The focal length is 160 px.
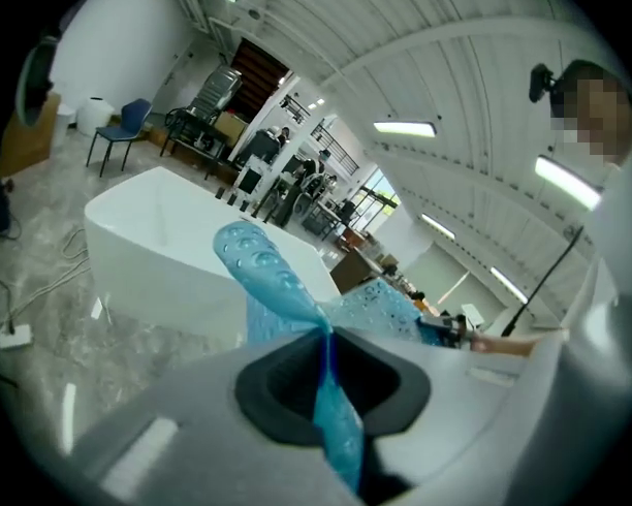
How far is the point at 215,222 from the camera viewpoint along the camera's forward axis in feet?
2.662

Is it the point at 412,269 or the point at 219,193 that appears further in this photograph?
the point at 412,269

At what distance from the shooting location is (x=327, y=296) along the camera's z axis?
104.6 cm

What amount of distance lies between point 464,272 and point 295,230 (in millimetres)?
5909

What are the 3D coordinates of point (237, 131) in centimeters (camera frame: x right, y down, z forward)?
(-152.2, -231.9, 236.0)

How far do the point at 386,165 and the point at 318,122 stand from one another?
222.5 cm

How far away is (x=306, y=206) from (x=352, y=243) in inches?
95.04

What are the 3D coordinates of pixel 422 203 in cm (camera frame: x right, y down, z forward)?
(321.3, -148.7, 402.6)

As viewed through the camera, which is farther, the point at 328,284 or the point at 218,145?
the point at 218,145

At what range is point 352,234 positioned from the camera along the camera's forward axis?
15.376ft

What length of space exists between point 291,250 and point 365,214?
18.603ft

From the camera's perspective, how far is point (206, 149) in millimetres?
2543

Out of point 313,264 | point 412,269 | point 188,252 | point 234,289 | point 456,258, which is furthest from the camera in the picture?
point 412,269

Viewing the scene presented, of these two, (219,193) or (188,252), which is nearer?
(188,252)

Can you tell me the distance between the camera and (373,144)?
10.847 ft

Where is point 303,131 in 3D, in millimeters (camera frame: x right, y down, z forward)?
(-277, -2491, 2720)

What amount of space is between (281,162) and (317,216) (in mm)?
1706

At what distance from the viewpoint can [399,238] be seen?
590.9 centimetres

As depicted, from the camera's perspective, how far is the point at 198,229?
67.8cm

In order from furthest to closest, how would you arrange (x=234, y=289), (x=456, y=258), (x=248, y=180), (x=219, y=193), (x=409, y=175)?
(x=456, y=258)
(x=409, y=175)
(x=248, y=180)
(x=219, y=193)
(x=234, y=289)

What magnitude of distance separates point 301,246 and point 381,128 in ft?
8.137

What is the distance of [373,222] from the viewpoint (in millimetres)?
6006

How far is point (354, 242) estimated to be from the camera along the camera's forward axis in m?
4.756
